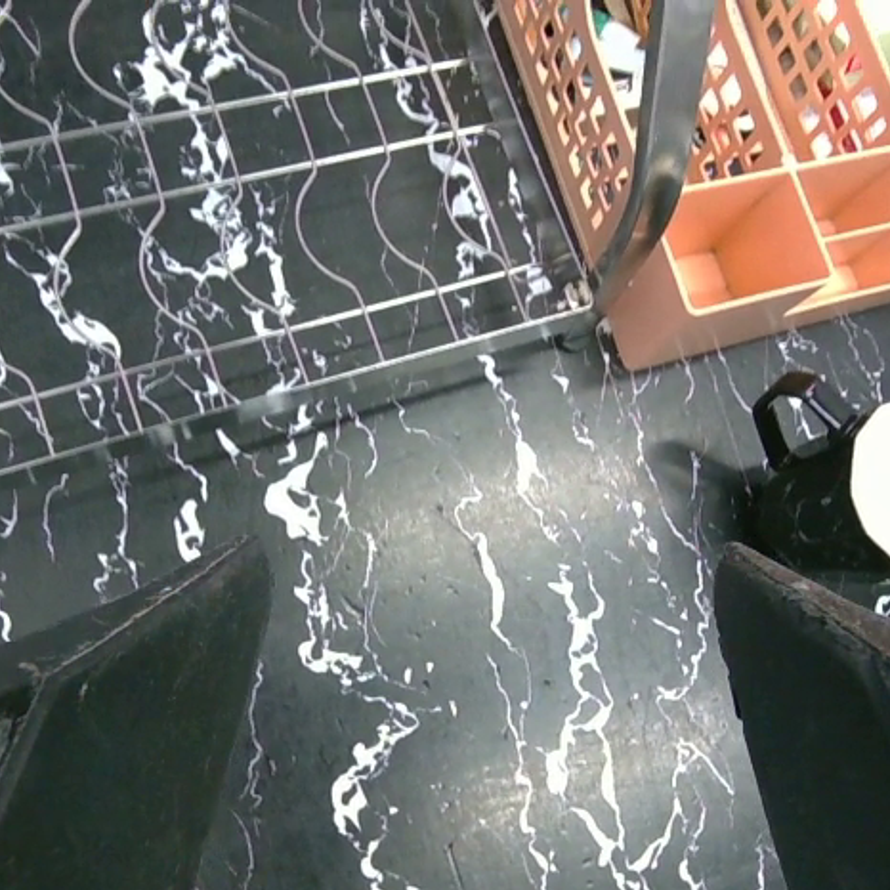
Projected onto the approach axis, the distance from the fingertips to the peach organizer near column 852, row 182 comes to 310 mm.
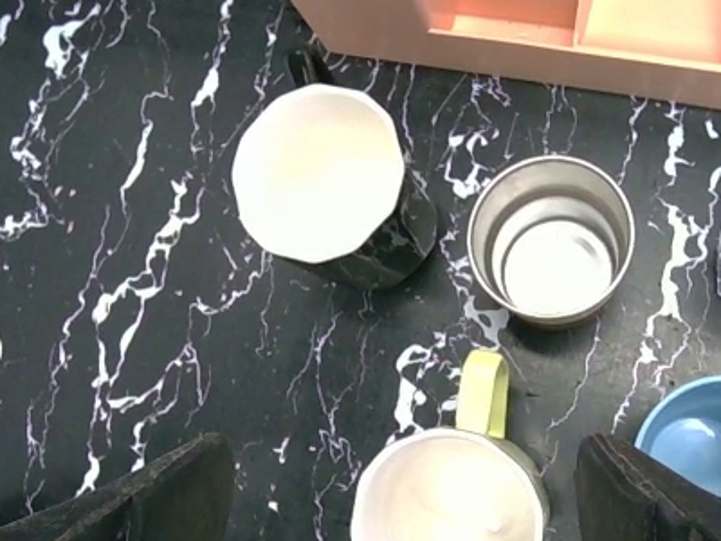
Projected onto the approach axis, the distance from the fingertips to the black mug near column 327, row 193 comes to 188 mm.
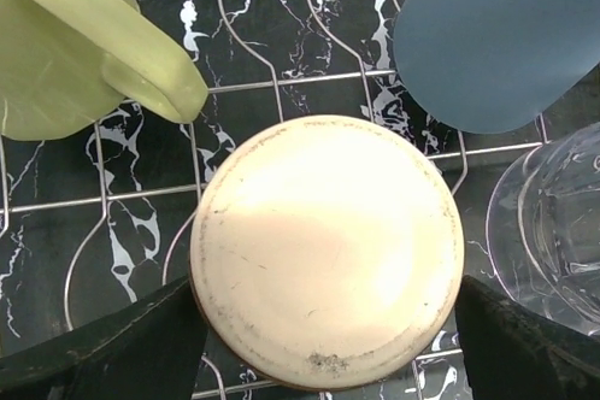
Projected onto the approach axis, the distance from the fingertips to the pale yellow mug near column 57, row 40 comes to 51 mm.
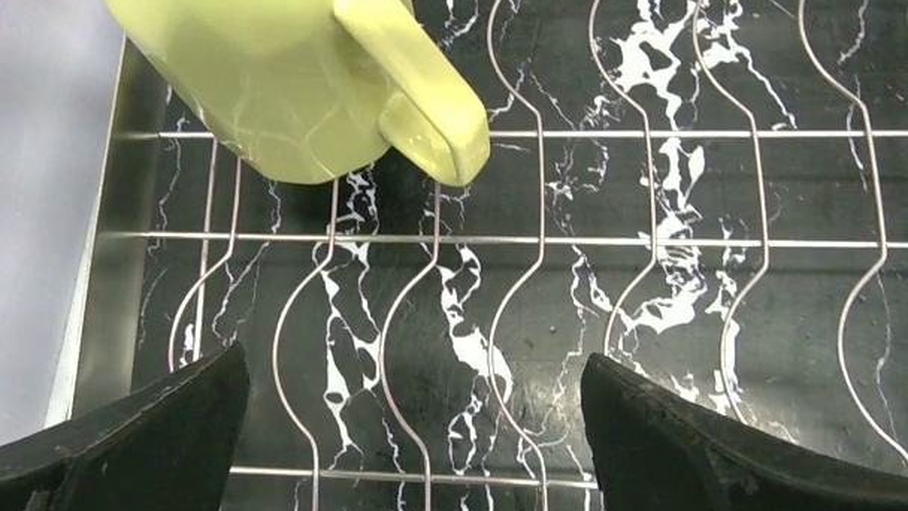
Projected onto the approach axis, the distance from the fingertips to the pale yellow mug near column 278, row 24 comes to 49 mm.
